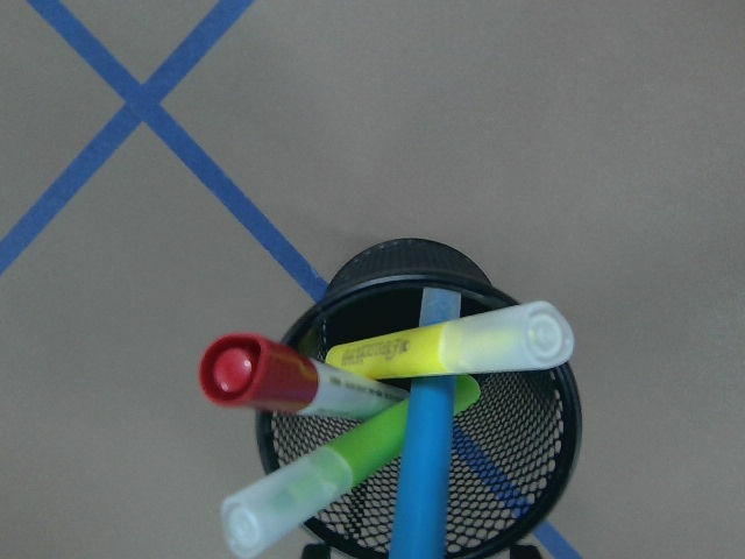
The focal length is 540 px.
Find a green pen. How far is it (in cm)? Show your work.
Position in the image: (264, 511)
Endpoints: (307, 454), (333, 500)
Apparent size = sqrt((333 - 307)^2 + (500 - 454)^2) = 53 px
Actual size: about 1.4 cm
Distance from the camera = focal length * actual size / apparent size = 540 * 1.4 / 53 = 14.3 cm
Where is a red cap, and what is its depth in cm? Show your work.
Position in the image: (247, 369)
Endpoints: (255, 407), (263, 338)
Apparent size = sqrt((263 - 255)^2 + (407 - 338)^2) = 69 px
Actual size: about 1.5 cm
Distance from the camera = focal length * actual size / apparent size = 540 * 1.5 / 69 = 11.7 cm
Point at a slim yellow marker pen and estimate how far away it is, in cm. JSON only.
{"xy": [529, 337], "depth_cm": 12.5}
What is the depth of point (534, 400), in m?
0.176
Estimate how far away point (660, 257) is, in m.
0.230
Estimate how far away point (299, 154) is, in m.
0.230
